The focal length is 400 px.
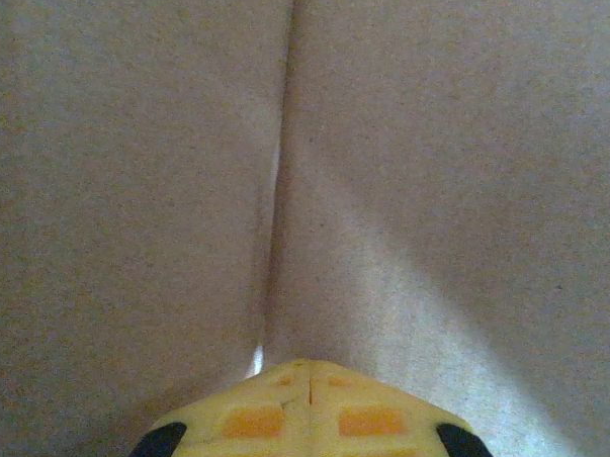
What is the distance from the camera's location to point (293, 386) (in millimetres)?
77

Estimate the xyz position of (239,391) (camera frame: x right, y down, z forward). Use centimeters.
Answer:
(-1.2, 3.1, 7.4)

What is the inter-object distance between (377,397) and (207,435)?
0.031 meters

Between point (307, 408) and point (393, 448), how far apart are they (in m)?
0.016

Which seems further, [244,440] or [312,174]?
[312,174]

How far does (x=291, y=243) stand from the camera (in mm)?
91

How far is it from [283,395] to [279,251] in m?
0.032

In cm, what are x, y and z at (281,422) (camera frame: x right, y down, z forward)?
(-0.4, 3.3, 6.7)

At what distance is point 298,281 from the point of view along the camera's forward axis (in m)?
0.092

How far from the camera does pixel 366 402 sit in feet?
0.234

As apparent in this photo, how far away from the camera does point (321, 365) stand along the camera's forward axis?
0.086 meters

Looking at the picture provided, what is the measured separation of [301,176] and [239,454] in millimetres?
55

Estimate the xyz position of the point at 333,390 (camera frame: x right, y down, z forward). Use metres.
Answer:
(0.005, 0.031, 0.075)

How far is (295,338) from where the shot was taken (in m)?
0.095

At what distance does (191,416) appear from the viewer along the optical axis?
6.6 centimetres

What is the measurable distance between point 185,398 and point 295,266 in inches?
1.42

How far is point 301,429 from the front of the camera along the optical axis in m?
0.062

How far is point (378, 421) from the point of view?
0.231ft
